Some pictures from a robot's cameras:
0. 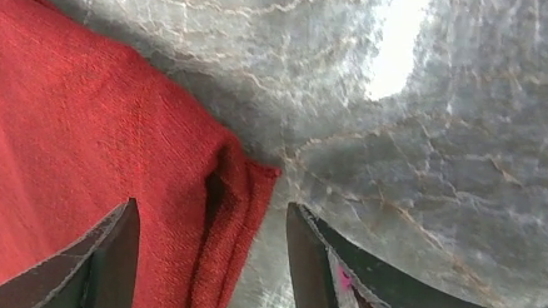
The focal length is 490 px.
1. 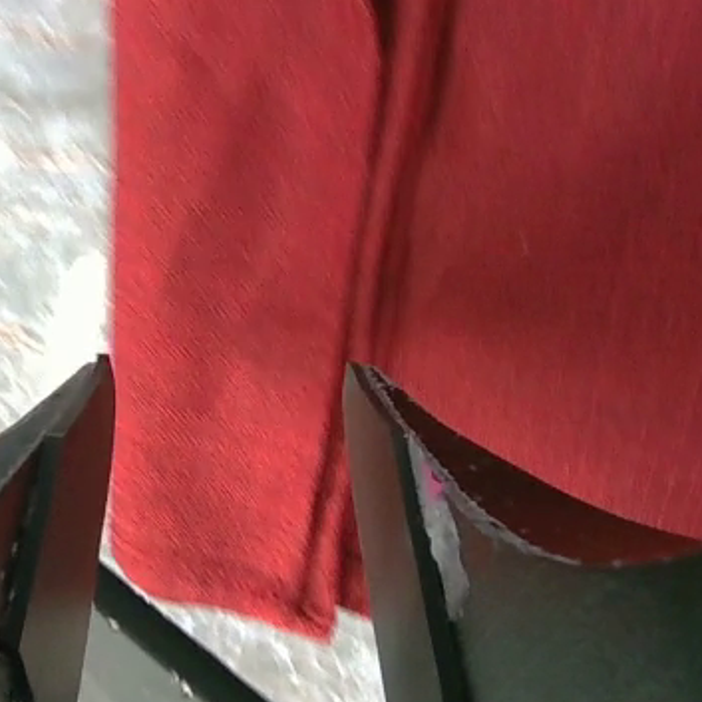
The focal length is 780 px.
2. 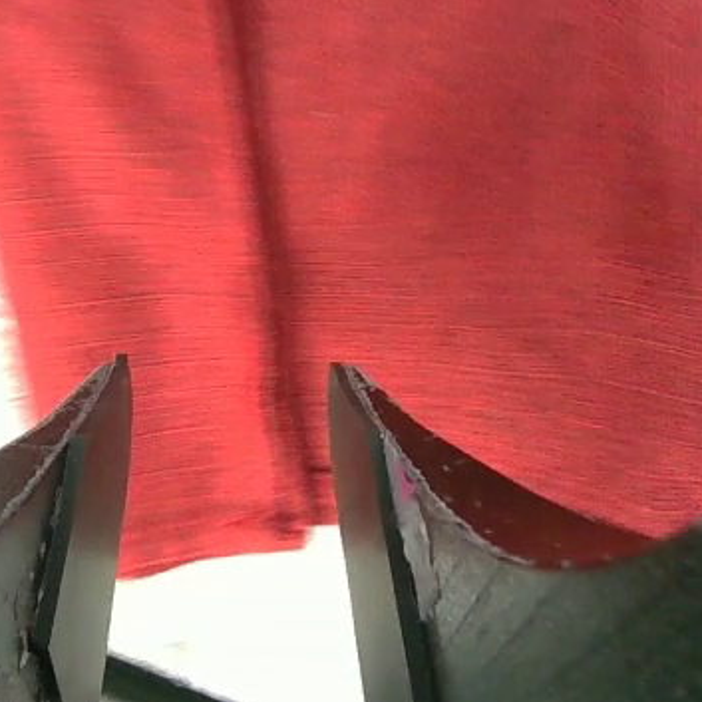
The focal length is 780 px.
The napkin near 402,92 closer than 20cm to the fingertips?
Yep
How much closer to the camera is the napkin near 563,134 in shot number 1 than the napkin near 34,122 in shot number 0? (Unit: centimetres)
9.6cm
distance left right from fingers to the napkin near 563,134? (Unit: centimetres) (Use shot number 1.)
Right: 6.0cm
